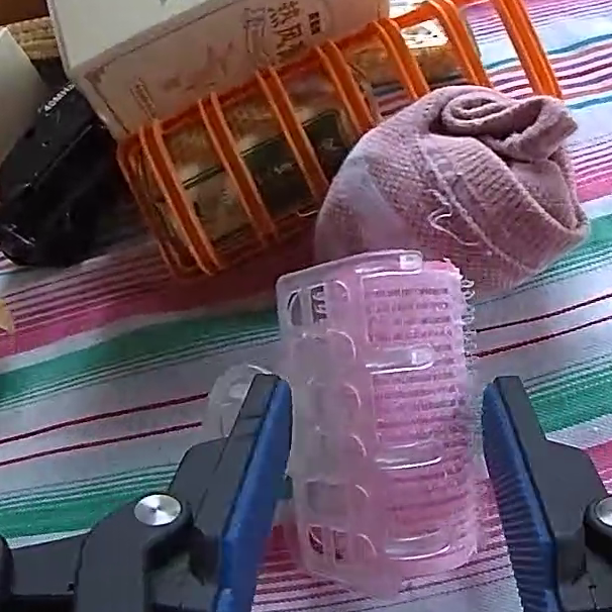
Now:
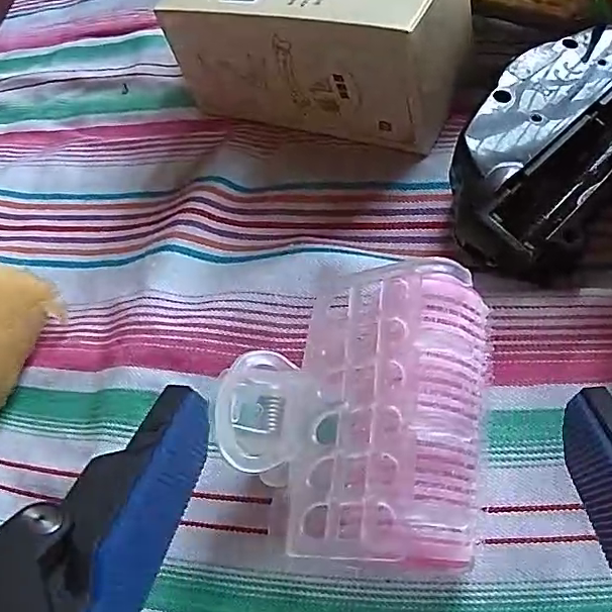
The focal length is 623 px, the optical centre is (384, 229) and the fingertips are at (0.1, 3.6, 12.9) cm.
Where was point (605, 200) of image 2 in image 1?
[115, 185]
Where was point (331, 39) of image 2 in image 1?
out of view
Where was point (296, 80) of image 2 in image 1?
out of view
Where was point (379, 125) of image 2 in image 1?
out of view
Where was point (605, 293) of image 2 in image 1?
[103, 259]
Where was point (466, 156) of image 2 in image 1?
[1, 188]
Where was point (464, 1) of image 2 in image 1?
[22, 67]
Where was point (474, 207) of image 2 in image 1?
[1, 223]
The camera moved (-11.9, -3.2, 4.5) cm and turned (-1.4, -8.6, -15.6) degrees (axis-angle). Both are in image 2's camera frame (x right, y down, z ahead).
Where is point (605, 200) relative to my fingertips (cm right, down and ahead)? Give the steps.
In image 1: (115, 185)
Lens distortion: too large to triangulate
Estimated depth ~ 16.0 cm
Right of the camera ~ 5.9 cm
Down from the camera ~ -0.8 cm
From the fingertips = (right, down, depth) - fingertips = (5.9, -0.8, 16.0) - (0.1, 3.6, 12.9) = (5.8, -4.4, 3.1) cm
Is that point where the fingertips would close? no
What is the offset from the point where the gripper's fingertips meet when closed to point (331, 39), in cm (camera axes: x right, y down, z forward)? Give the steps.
In image 1: out of view, so can't triangulate
Estimated depth ~ 17.4 cm
Right of the camera ~ -1.5 cm
Down from the camera ~ -5.5 cm
From the fingertips = (right, down, depth) - fingertips = (-1.5, -5.5, 17.4) - (0.1, 3.6, 12.9) = (-1.6, -9.1, 4.5) cm
Is that point where the fingertips would close? no
